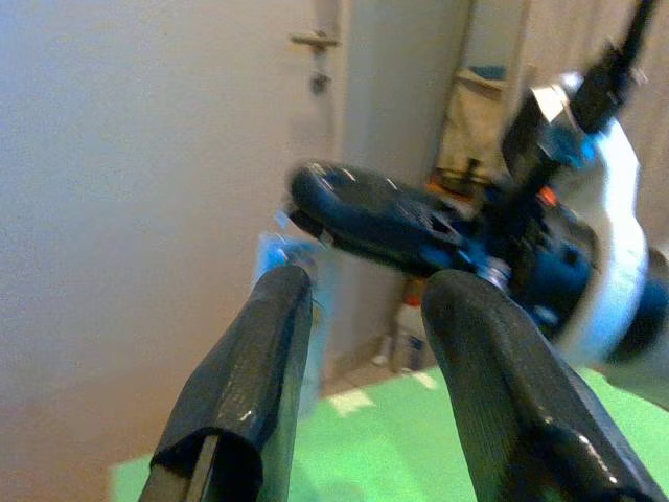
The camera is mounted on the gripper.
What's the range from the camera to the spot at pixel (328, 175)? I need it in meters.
Around 0.137 m
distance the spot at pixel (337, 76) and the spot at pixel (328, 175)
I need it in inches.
Around 30.2 in
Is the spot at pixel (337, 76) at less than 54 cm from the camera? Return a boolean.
False
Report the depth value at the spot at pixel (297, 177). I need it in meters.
Around 0.138 m
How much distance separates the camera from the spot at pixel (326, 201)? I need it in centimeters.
Around 13.4 cm
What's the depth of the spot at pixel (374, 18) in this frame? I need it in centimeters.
Around 84.9 cm
